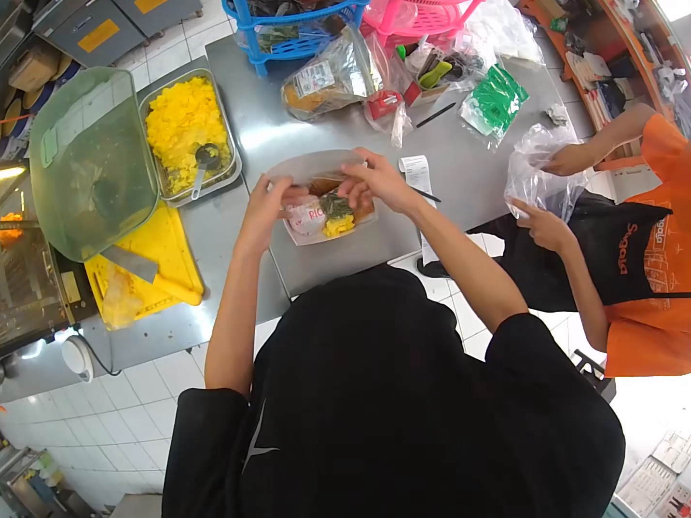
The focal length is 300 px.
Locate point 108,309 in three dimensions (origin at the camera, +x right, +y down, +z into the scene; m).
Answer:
(-0.567, 0.120, 0.535)

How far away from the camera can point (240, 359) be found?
406mm

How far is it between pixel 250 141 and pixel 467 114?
535 mm

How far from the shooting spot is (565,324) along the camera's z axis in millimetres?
1799

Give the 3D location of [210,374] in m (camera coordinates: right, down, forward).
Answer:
(-0.204, 0.176, 0.392)

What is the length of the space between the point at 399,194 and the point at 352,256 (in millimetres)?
329

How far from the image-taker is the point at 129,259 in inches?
23.40

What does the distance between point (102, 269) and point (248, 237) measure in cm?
52.9

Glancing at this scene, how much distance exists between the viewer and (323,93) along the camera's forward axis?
53.6 centimetres

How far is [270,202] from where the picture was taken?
1.431 feet

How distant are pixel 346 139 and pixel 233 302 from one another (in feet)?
1.456

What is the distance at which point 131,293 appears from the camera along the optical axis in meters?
0.598

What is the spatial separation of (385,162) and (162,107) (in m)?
0.542

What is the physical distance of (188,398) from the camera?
0.365 metres

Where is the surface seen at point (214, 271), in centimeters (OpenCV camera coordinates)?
(-29.9, 2.9, 62.9)

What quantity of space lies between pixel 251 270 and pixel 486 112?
67.3cm

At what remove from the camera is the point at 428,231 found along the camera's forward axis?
46.3cm

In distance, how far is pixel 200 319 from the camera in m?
0.639
